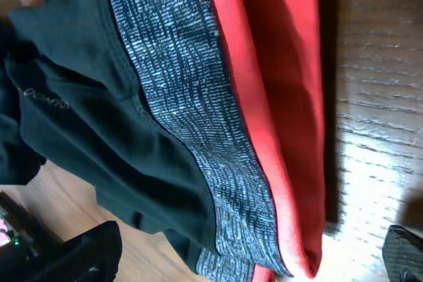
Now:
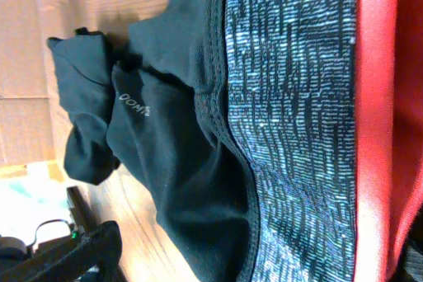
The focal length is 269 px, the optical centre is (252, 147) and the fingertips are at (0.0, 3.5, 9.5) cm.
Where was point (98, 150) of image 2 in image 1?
[14, 150]
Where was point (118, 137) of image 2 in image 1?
[34, 133]
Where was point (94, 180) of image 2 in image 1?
[21, 181]
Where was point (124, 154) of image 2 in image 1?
[47, 149]
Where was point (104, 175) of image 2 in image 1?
[31, 173]
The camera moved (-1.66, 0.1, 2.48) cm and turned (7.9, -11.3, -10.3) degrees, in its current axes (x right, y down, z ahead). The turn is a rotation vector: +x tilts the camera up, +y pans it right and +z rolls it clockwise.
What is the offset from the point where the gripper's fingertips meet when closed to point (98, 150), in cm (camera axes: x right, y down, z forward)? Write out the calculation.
In image 1: (14, 150)
Lens distortion: small
Without the rotation = (14, 150) rotated by (-7.9, 11.3, 10.3) degrees = (95, 152)
Disparity in x = 95 - 98 = -3 px, too small to triangulate
Depth by eye ≈ 25.1 cm
Right of the camera = (x - centre x) × depth / focal length = (98 - 252) × 25.1 / 269 = -14.4 cm
Down from the camera = (y - centre y) × depth / focal length = (150 - 147) × 25.1 / 269 = 0.3 cm
Offset = (right, down, depth) - fingertips = (-14.4, 0.3, 25.1) - (0.0, 3.5, 9.5) = (-14.4, -3.2, 15.6) cm
Would the fingertips close on that exact spot? no
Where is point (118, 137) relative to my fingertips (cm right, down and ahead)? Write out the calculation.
In image 1: (34, 133)
Lens distortion: small
Without the rotation = (34, 133) rotated by (-7.9, 11.3, 10.3) degrees = (113, 140)
Disparity in x = 113 - 118 = -5 px, too small to triangulate
Depth by eye ≈ 20.6 cm
Right of the camera = (x - centre x) × depth / focal length = (118 - 252) × 20.6 / 269 = -10.3 cm
Down from the camera = (y - centre y) × depth / focal length = (137 - 147) × 20.6 / 269 = -0.8 cm
Offset = (right, down, depth) - fingertips = (-10.3, -0.8, 20.6) - (0.0, 3.5, 9.5) = (-10.3, -4.3, 11.1) cm
Would the fingertips close on that exact spot? no
